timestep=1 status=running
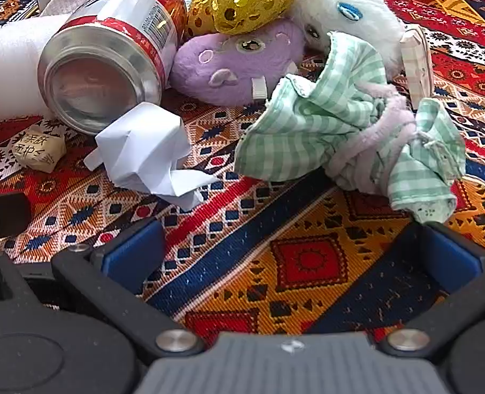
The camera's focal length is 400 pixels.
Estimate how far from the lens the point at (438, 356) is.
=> 5.6 cm.
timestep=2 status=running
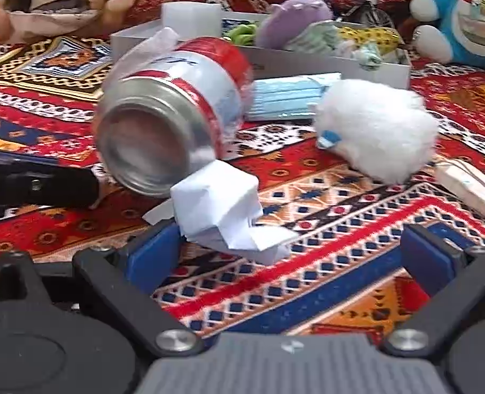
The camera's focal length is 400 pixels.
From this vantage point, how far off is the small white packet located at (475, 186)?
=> 19.2 cm.
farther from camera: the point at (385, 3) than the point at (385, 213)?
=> Yes.
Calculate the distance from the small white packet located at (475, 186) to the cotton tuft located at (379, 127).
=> 6.4 cm.
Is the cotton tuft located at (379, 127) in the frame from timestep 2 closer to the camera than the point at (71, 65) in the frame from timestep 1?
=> No.
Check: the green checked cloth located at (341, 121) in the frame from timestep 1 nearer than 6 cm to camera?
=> No.
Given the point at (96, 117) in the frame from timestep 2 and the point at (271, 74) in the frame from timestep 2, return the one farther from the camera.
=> The point at (271, 74) in the frame from timestep 2.
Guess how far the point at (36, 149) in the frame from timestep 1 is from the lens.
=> 18.4 cm.
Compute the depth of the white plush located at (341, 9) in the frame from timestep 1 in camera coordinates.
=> 18.1 cm.
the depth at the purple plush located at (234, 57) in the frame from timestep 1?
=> 19.1 cm.
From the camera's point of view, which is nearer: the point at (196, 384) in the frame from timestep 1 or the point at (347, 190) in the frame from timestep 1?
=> The point at (196, 384) in the frame from timestep 1.
